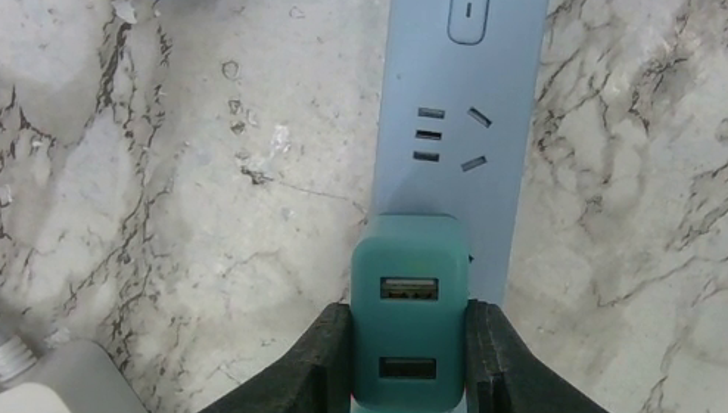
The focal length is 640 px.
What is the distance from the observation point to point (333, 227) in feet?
0.746

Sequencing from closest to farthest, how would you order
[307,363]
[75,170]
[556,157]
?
1. [307,363]
2. [556,157]
3. [75,170]

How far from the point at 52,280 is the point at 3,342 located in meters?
0.026

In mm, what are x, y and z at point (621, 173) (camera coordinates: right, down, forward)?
(88, -12, 211)

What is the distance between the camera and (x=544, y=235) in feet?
0.719

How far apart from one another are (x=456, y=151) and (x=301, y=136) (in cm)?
5.9

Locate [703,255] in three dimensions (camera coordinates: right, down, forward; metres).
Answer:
(0.121, 0.017, 0.214)

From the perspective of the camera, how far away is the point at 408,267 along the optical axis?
0.140 m

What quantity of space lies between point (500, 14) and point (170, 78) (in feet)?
0.364

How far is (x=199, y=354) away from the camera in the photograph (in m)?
0.245

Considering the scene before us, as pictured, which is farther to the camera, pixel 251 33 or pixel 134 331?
pixel 134 331

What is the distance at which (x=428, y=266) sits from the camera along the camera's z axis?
13.9cm

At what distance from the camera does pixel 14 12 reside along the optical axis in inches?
8.77

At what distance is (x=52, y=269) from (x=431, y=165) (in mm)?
146

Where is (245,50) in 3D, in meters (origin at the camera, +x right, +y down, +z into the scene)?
(-0.038, -0.050, 0.217)

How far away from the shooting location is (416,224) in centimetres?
16.4

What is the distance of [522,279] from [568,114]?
0.060m

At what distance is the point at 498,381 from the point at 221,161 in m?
0.155

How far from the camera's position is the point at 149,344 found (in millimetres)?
246

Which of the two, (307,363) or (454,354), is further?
(454,354)

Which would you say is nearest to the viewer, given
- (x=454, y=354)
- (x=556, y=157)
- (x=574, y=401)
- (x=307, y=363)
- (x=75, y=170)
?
(x=574, y=401)

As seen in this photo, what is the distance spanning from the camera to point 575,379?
0.230 meters

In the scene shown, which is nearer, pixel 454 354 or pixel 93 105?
pixel 454 354
